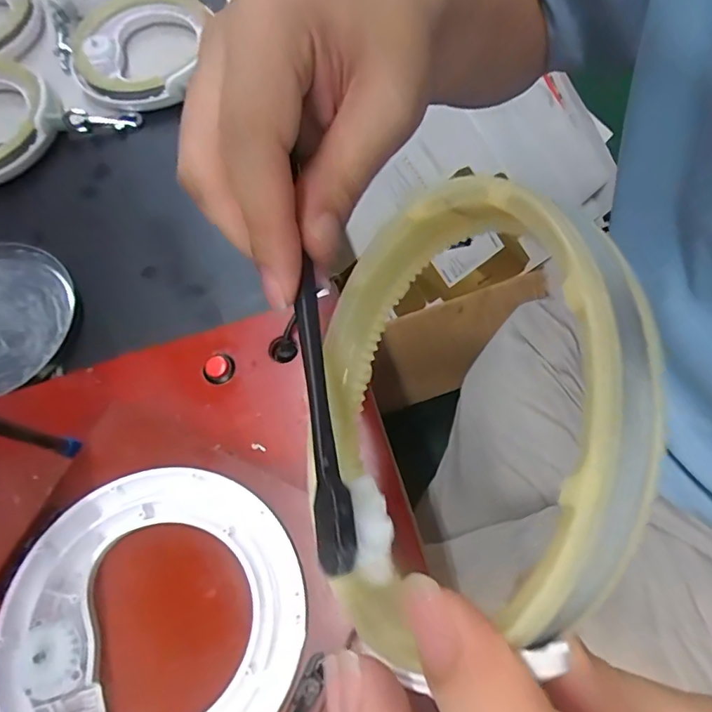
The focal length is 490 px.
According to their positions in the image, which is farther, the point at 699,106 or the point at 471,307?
the point at 471,307

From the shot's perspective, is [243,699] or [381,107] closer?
[381,107]

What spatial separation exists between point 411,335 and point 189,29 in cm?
49.9

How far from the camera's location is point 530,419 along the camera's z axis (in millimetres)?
444

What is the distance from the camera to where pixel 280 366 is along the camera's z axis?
0.982 feet

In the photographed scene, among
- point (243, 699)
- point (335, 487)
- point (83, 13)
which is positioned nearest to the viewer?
point (335, 487)

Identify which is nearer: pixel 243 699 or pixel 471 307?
pixel 243 699

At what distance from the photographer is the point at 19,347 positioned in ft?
1.24

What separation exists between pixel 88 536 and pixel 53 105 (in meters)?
0.37

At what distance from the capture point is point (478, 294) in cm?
81.9

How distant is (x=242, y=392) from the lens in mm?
298

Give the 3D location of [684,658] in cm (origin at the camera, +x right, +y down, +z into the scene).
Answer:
(24.3, 22.5, 33.6)

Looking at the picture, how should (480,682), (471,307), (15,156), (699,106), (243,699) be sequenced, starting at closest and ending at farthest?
(480,682) < (243,699) < (699,106) < (15,156) < (471,307)

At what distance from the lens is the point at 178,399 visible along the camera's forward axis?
0.30m

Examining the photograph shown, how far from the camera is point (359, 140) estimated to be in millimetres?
184

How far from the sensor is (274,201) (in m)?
0.16

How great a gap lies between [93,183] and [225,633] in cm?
38.2

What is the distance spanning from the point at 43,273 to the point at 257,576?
0.31 meters

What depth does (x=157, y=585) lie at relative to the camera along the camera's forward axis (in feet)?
0.76

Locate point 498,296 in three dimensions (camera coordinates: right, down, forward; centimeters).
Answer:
(24.3, -9.8, 81.7)

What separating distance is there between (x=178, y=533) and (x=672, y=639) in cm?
36.1

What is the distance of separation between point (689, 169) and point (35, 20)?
0.58 metres

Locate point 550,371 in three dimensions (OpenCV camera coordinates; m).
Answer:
(0.182, 0.016, 0.443)
